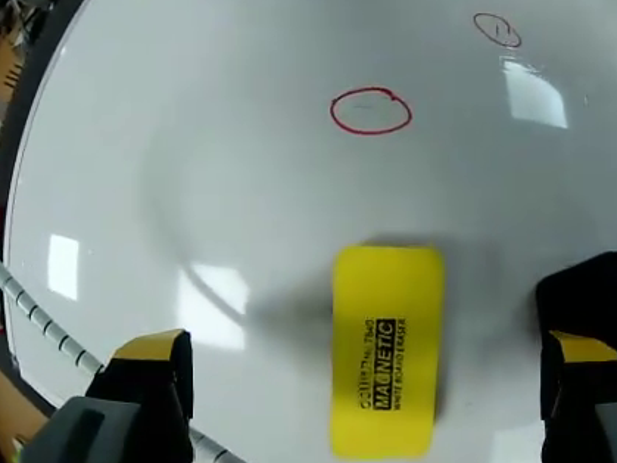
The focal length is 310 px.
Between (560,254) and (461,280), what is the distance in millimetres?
68

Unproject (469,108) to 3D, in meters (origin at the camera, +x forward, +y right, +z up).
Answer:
(0.156, 0.093, 0.073)

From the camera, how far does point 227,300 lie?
0.17 metres

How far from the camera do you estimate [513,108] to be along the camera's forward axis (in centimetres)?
15.1

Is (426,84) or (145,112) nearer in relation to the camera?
(426,84)

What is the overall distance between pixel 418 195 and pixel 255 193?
0.09 meters

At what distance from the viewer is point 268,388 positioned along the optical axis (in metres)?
0.16

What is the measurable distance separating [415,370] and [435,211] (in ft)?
0.27

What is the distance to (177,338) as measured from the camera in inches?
3.24

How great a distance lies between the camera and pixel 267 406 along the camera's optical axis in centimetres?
15.9

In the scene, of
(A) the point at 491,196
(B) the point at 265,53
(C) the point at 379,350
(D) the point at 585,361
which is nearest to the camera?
(D) the point at 585,361

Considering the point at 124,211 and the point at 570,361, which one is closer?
the point at 570,361

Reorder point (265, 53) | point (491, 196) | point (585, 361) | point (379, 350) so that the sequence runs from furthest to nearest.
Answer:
point (265, 53) > point (491, 196) > point (379, 350) > point (585, 361)

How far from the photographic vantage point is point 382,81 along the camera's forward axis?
16.5cm

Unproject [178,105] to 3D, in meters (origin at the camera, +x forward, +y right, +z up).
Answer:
(0.184, -0.091, 0.081)

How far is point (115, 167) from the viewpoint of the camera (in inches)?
7.43

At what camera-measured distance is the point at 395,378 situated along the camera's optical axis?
12.5 cm

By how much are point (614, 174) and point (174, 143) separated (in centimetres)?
30.3

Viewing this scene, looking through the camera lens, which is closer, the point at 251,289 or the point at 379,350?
the point at 379,350

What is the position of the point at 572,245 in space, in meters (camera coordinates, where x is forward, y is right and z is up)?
(0.138, 0.157, -0.013)

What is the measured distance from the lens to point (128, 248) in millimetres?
181

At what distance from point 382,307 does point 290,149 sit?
0.10 metres
